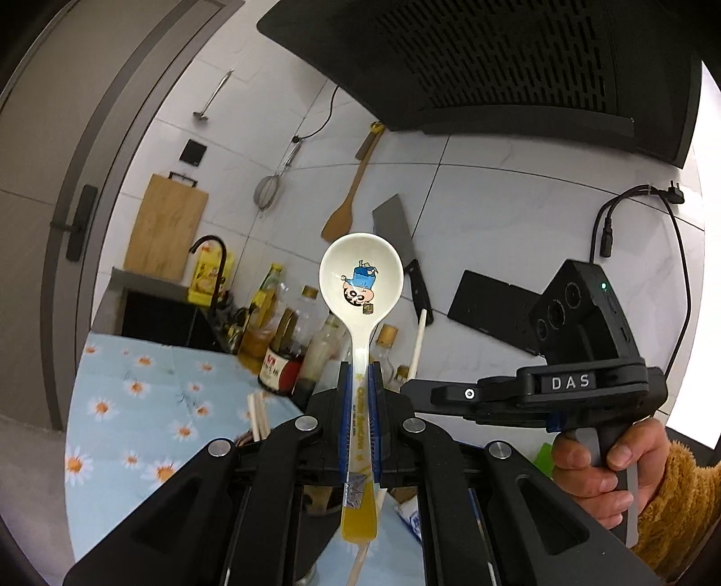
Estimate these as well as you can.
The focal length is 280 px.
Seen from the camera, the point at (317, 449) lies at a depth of 7 centimeters.
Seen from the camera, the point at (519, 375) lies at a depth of 12 centimeters.
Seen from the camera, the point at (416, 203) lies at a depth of 56 centimeters.
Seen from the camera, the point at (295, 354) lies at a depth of 60 centimeters.
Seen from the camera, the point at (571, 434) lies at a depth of 12 centimeters.
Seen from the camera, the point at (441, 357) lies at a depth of 46 centimeters.
